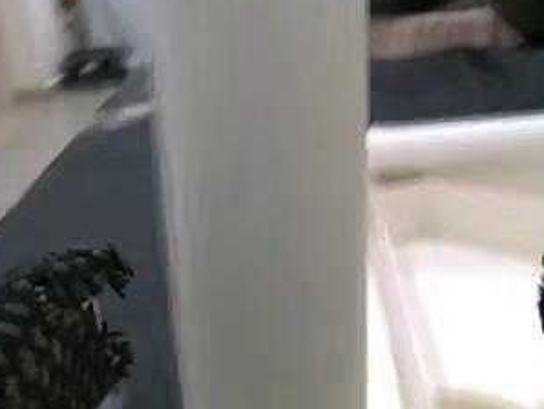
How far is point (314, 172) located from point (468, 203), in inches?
12

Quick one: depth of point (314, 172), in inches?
4

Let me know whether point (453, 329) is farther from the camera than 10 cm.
yes

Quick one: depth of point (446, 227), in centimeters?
37

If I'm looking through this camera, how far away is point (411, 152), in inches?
16

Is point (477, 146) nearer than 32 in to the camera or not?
yes

